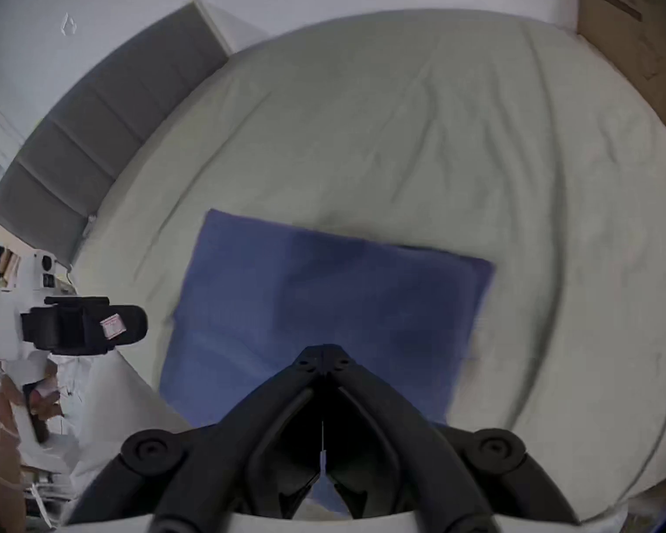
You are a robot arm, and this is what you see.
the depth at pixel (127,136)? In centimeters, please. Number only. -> 54
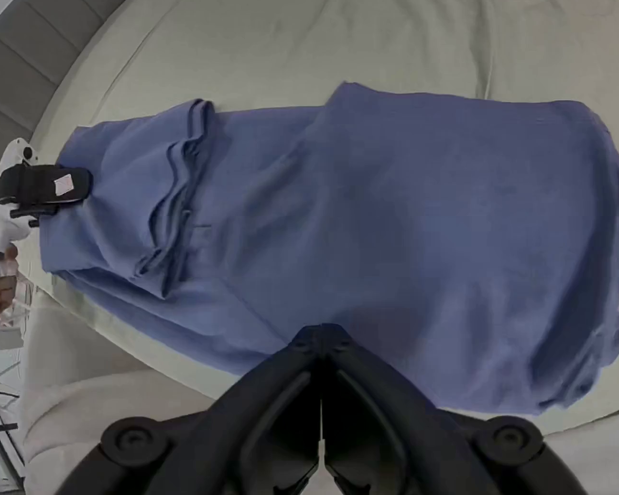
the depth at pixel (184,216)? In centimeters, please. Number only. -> 17
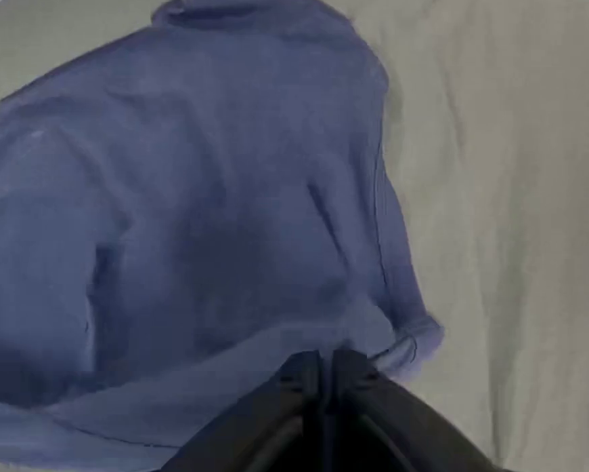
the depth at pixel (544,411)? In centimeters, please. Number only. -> 16
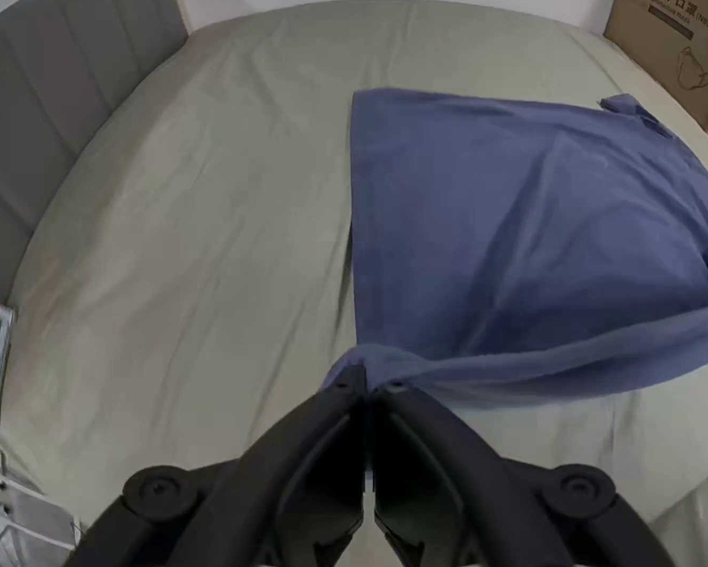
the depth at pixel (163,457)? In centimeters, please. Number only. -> 19
